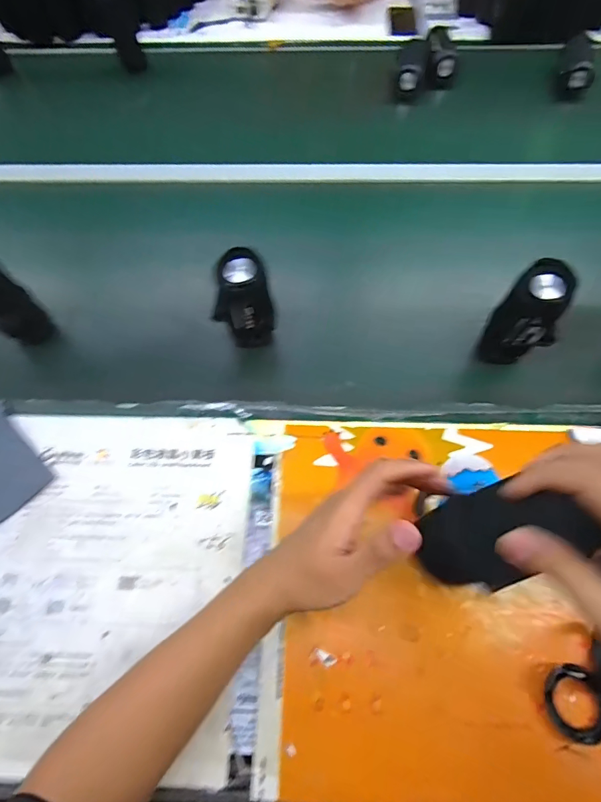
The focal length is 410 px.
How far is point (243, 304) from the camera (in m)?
0.520
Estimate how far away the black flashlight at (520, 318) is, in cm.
52.5
